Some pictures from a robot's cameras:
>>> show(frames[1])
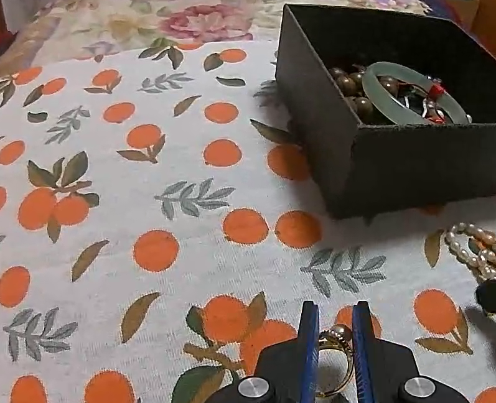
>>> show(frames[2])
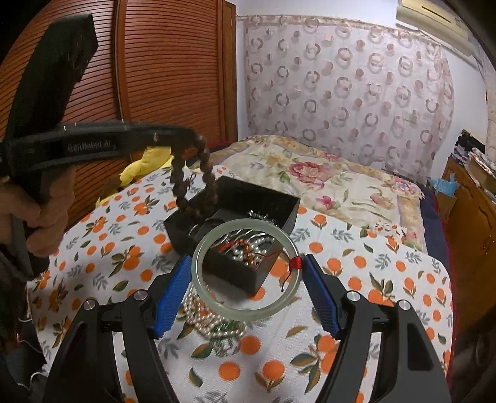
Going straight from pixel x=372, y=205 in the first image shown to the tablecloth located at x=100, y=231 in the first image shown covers 13.0 centimeters.
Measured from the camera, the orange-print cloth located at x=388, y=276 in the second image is 20.2 centimeters away.
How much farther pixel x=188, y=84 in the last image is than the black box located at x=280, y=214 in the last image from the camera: 61.5 centimeters.
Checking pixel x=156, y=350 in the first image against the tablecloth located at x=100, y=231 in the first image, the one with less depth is pixel x=156, y=350 in the first image.
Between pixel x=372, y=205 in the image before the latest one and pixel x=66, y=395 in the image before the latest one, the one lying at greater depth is pixel x=372, y=205 in the image before the latest one.
